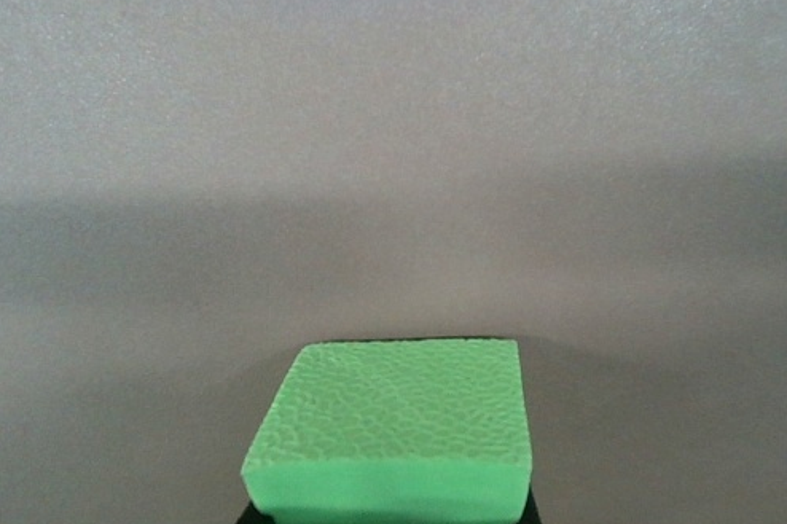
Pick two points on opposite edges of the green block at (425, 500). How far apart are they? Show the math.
True size: about 5.4 cm
Edges: (252, 500), (524, 500)
Size in the image = 524 - 252 = 272 px
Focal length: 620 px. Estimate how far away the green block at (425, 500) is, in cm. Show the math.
Distance = focal length * true size / size in the image = 620 * 5.4 / 272 = 12.3 cm
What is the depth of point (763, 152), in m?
0.17
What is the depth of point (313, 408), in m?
0.14
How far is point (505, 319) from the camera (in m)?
0.18
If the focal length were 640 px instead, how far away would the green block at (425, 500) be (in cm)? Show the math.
Distance = focal length * true size / size in the image = 640 * 5.4 / 272 = 12.7 cm
